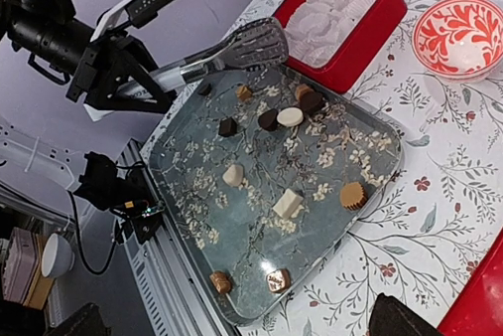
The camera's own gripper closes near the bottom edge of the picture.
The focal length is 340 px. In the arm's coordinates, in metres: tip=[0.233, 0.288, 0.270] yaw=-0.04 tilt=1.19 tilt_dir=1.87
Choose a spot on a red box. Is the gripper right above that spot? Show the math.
Red box: at (337, 76)
Spot straight below the gripper: (421, 328)
Error right in the picture ≈ -0.013 m
Error up in the picture ≈ 0.309 m
Picture right, in the arm's axes = (cos(yaw), sin(yaw)) = (cos(-0.04), sin(-0.04)) = (0.999, -0.040)
Picture up, in the arm's axes = (-sin(yaw), cos(yaw)) = (0.040, 0.999)
Move = error right × picture right + error up × picture up = -0.013 × (0.999, -0.040) + 0.309 × (0.040, 0.999) = (-0.001, 0.309) m
Target = tip + move = (0.233, 0.288) + (-0.001, 0.309) = (0.232, 0.597) m
Distance to move = √((-0.001)² + 0.309²) = 0.309 m
Lined up (within 0.02 m)? 0.309 ≥ 0.02, so no
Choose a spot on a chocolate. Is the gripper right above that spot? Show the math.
Chocolate: at (267, 120)
Spot straight below the gripper: (421, 328)
Error right in the picture ≈ -0.135 m
Error up in the picture ≈ 0.307 m
Picture right, in the arm's axes = (cos(yaw), sin(yaw)) = (cos(-0.04), sin(-0.04)) = (0.999, -0.040)
Picture up, in the arm's axes = (-sin(yaw), cos(yaw)) = (0.040, 0.999)
Move = error right × picture right + error up × picture up = -0.135 × (0.999, -0.040) + 0.307 × (0.040, 0.999) = (-0.123, 0.312) m
Target = tip + move = (0.233, 0.288) + (-0.123, 0.312) = (0.110, 0.600) m
Distance to move = √((-0.123)² + 0.312²) = 0.335 m
Lined up (within 0.02 m)? 0.335 ≥ 0.02, so no
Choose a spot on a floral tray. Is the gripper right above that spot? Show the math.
Floral tray: at (229, 228)
Spot straight below the gripper: (421, 328)
Error right in the picture ≈ -0.228 m
Error up in the picture ≈ 0.176 m
Picture right, in the arm's axes = (cos(yaw), sin(yaw)) = (cos(-0.04), sin(-0.04)) = (0.999, -0.040)
Picture up, in the arm's axes = (-sin(yaw), cos(yaw)) = (0.040, 0.999)
Move = error right × picture right + error up × picture up = -0.228 × (0.999, -0.040) + 0.176 × (0.040, 0.999) = (-0.221, 0.185) m
Target = tip + move = (0.233, 0.288) + (-0.221, 0.185) = (0.012, 0.473) m
Distance to move = √((-0.221)² + 0.185²) = 0.288 m
Lined up (within 0.02 m)? 0.288 ≥ 0.02, so no
